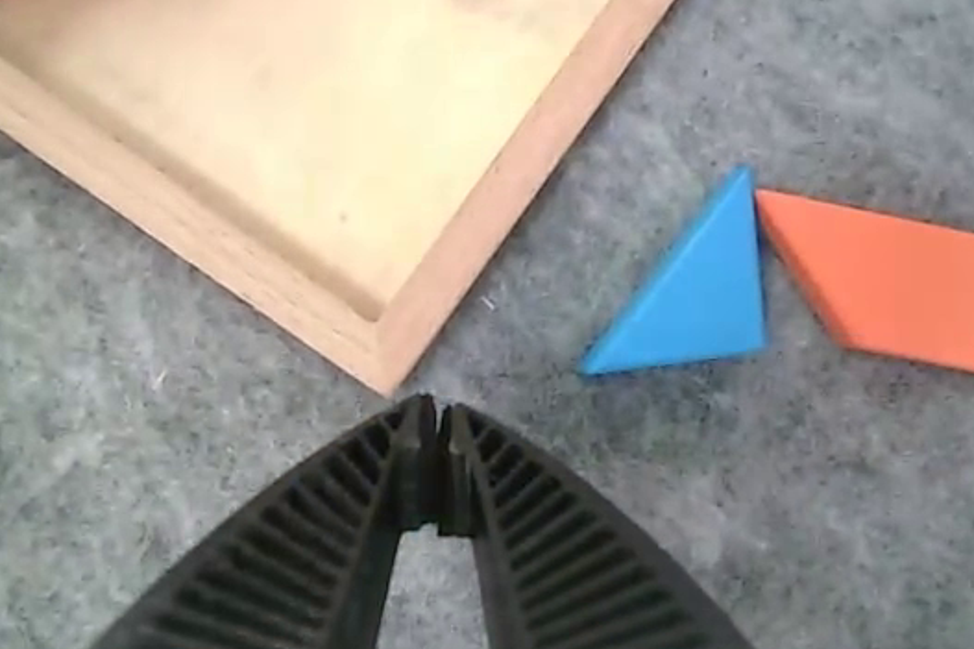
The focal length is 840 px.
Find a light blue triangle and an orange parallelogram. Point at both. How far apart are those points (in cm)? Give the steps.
Light blue triangle: pixel (692, 293), depth ≈ 15.5 cm
Orange parallelogram: pixel (915, 293), depth ≈ 15.7 cm
Difference across the image ≈ 4.2 cm
Depth difference = 15.7 - 15.5 = 0.2 cm
Distance = √(difference across the image² + depth difference²) = √(4.2² + 0.2²) = 4.2 cm
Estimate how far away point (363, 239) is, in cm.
15.8
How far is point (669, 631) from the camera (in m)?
0.08
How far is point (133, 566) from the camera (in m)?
0.15
